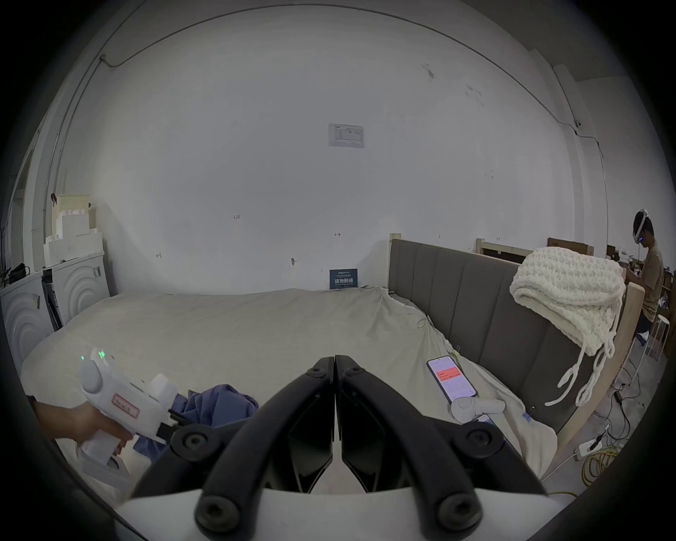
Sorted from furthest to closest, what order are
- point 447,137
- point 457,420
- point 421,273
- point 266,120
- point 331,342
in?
point 447,137, point 266,120, point 421,273, point 331,342, point 457,420

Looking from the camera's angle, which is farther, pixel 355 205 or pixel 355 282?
pixel 355 282

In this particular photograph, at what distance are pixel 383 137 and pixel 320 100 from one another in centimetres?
48.2

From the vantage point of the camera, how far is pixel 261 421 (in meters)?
0.051

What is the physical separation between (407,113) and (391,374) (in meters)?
1.545

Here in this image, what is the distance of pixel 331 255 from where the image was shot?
48.03 inches

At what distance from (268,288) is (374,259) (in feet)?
2.295

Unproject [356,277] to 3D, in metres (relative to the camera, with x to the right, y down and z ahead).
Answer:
(0.113, 0.037, 1.272)

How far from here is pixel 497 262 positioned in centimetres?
41.9

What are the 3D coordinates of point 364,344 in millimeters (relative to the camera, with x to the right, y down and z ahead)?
(83, 236, 614)

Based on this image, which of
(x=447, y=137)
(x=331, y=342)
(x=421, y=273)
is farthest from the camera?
(x=447, y=137)

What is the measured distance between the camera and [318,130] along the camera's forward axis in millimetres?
1035

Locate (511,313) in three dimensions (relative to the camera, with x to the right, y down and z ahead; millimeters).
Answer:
(413, 102, 353)

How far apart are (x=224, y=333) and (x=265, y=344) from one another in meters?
0.193

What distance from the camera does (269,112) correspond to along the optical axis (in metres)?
0.949

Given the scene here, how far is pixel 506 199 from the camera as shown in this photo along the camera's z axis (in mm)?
1339

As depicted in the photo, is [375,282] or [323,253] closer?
[323,253]

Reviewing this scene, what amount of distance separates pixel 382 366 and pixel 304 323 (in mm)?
366

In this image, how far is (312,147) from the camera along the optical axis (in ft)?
3.461

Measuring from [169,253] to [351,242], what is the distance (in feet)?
4.051

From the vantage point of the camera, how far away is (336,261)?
1233 mm

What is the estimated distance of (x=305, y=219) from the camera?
3.767 ft
